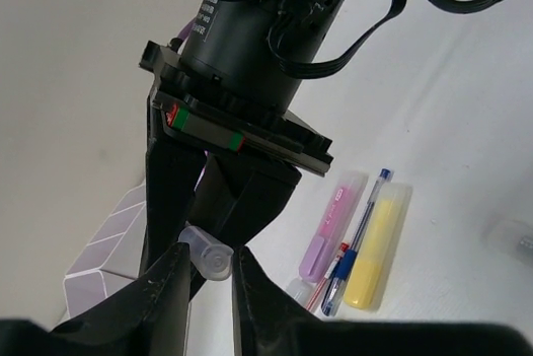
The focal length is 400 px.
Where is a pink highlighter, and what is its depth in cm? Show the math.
Pixel: (324, 245)
Opposite edges: (308, 281), (358, 173)
Apparent span = √((358 − 308)² + (281 − 173)²) = 119 px
Actual span ≈ 11.9 cm
Distance = focal length × actual span ÷ apparent span = 400 × 11.9 ÷ 119 = 40.0 cm
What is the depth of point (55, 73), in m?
0.583
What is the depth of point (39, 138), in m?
0.609
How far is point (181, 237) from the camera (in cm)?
17.7
